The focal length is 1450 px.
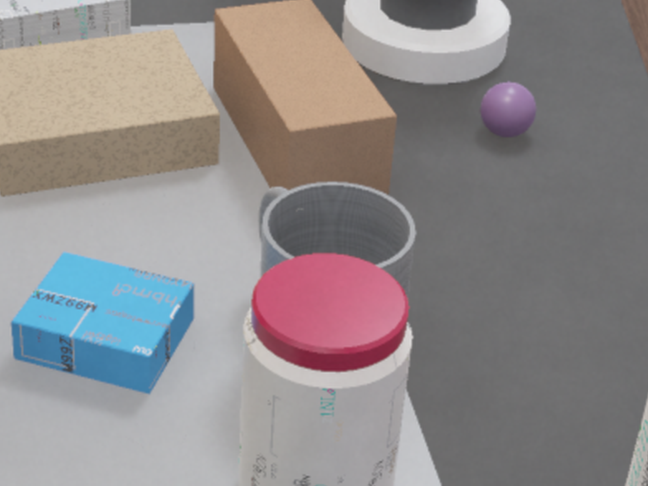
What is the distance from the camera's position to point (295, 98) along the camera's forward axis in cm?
95.5

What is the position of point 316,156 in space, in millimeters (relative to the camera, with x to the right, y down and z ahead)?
(-5, -57, 942)

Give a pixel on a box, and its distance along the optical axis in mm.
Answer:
(104, 321), 821 mm

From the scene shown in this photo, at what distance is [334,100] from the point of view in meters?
0.956

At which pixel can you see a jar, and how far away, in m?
[323,395], 0.673 m

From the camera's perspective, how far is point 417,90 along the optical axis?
110.7 centimetres

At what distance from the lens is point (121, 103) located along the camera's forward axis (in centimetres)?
98.5

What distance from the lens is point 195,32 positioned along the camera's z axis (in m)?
1.159

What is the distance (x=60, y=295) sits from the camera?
0.837 meters

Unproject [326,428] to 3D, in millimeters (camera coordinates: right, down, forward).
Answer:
(1, 88, 685)

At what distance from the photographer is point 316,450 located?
694mm

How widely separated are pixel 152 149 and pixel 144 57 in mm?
92

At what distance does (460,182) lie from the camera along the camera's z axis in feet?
3.312
